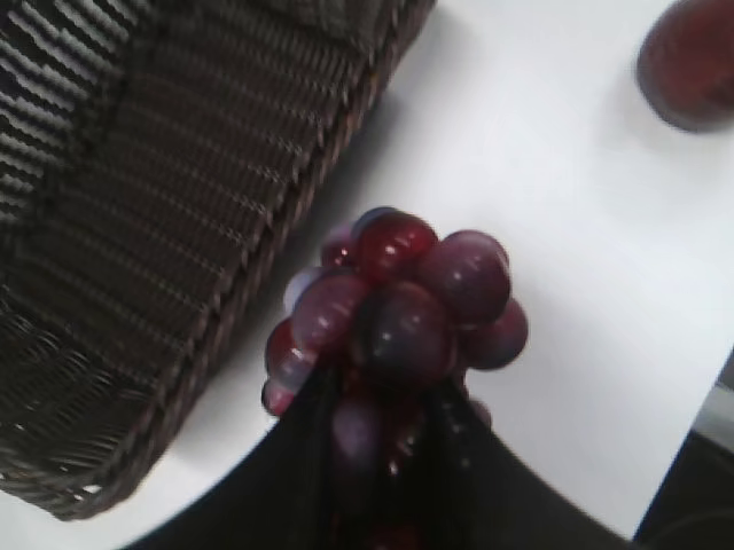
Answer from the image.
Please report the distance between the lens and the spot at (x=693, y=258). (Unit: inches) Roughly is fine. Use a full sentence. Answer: From where the picture was taken, the spot at (x=693, y=258) is about 12 inches away.
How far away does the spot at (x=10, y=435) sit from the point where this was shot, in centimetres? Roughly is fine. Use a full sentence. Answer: Along the camera's viewing axis, the spot at (x=10, y=435) is 24 centimetres out.
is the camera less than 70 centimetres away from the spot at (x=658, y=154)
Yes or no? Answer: Yes.
